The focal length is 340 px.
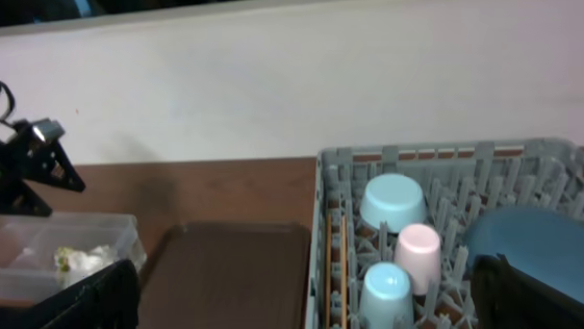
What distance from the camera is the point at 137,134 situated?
90.3 centimetres

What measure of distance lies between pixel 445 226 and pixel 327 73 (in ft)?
1.304

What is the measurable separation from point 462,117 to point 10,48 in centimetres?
107.8

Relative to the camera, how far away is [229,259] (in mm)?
624

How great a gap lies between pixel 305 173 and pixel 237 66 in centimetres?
29.6

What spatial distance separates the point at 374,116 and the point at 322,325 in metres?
0.487

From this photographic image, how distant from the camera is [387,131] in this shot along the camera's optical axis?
80.6 cm

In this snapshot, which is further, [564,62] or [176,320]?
[564,62]

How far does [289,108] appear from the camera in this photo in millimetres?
805

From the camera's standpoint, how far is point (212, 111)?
2.741ft

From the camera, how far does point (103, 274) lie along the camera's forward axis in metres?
0.083

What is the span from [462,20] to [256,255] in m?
0.605

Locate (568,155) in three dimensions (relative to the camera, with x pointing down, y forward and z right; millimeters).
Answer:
(-17, 625, 525)

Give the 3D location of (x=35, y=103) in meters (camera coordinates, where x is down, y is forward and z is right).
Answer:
(-0.160, 0.889, -0.672)

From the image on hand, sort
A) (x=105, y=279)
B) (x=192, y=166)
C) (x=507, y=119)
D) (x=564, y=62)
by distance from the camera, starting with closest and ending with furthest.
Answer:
1. (x=105, y=279)
2. (x=564, y=62)
3. (x=507, y=119)
4. (x=192, y=166)

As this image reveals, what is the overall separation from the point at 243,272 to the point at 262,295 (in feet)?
0.207

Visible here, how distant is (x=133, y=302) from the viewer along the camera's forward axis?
0.320ft

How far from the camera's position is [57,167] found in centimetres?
49.0

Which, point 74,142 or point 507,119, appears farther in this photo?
point 74,142

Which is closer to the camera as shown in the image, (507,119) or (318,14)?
(318,14)

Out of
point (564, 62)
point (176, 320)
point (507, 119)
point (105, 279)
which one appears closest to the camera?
point (105, 279)

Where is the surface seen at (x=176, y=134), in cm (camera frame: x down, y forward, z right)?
(-7.8, 88.7, -30.1)

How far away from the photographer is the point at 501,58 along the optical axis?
2.240ft
